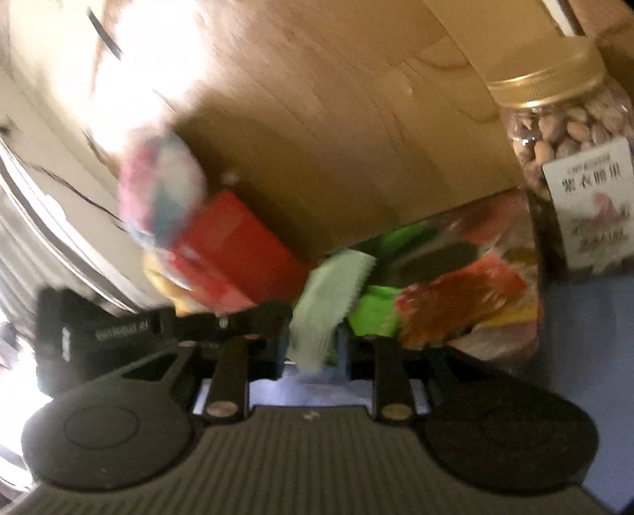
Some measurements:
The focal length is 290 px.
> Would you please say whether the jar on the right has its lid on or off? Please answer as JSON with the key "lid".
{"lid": "on"}
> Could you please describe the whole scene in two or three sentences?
A black gripper reaches in from the bottom of the photo, with a pale green packet between its fingers. Behind it are a container of colourful packets, a blurred red object on the left and a jar of nuts with a gold lid on the right. A blue surface is visible on the right, with a brown, wood-like surface in the background and a bright light at the upper left.
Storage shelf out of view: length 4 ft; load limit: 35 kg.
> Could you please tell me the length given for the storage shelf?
4 ft
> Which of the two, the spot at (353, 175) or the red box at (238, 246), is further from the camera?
the red box at (238, 246)
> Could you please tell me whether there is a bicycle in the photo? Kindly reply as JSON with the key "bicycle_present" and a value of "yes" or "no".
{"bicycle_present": "no"}
